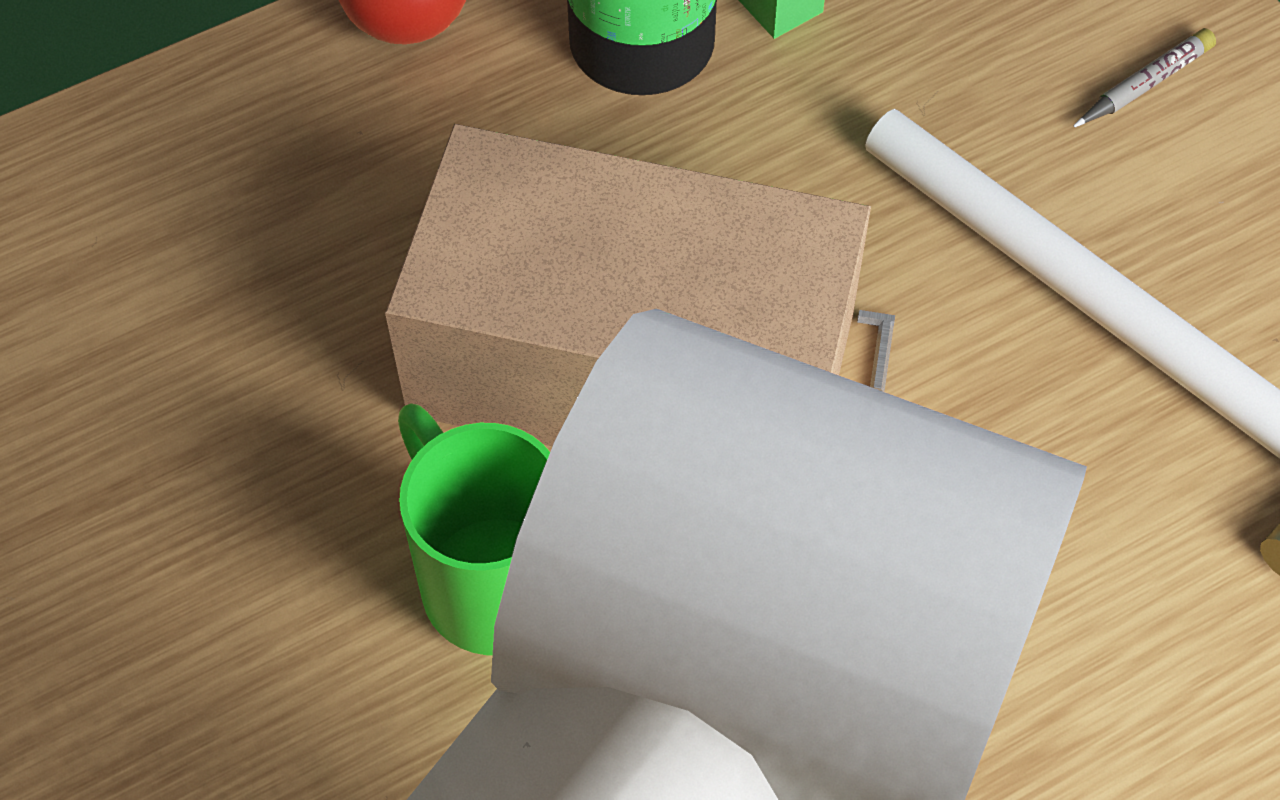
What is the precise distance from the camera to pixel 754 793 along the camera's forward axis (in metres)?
0.371

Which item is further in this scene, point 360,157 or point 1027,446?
point 360,157

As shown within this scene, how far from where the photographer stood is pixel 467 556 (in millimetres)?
891

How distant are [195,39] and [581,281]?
30.8 cm

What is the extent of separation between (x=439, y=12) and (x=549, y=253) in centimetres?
20.0

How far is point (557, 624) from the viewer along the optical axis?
1.205ft

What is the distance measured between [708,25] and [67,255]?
1.103 feet

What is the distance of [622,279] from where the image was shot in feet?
2.819

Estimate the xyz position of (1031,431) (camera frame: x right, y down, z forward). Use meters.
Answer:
(0.181, 0.015, 0.926)

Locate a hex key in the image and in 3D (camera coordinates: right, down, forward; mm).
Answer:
[881, 345], at (114, -26, 942)

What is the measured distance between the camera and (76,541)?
35.42 inches

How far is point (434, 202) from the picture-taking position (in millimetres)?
879

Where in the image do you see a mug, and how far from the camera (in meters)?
(465,517), 0.890 meters

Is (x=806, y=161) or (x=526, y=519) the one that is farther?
(x=806, y=161)

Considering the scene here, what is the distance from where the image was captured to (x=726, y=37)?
104.1 cm

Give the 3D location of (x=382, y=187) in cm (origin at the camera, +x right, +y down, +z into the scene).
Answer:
(-12.8, -10.6, 99.5)

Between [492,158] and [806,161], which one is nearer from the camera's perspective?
[492,158]

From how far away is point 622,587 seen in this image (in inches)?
14.20

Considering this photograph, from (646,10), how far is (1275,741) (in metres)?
0.442
